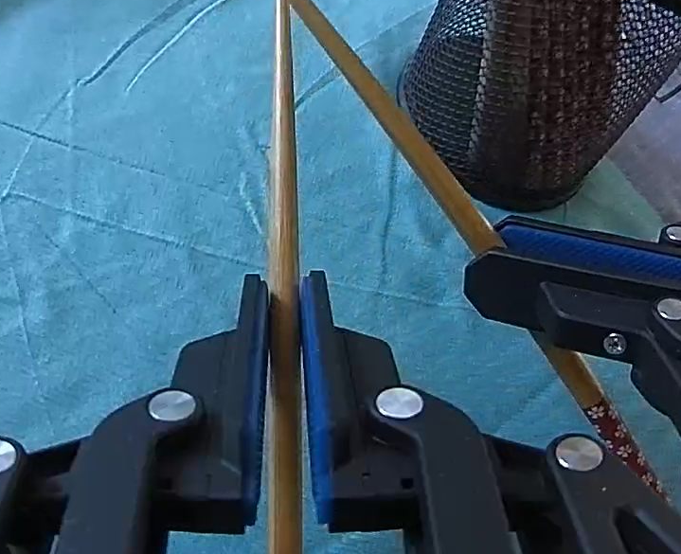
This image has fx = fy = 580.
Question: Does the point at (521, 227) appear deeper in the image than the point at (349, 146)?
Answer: No.

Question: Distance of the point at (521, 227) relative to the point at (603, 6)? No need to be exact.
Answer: 6cm.

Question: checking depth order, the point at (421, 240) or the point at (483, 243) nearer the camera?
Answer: The point at (483, 243).

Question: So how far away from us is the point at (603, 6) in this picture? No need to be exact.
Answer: 12cm.

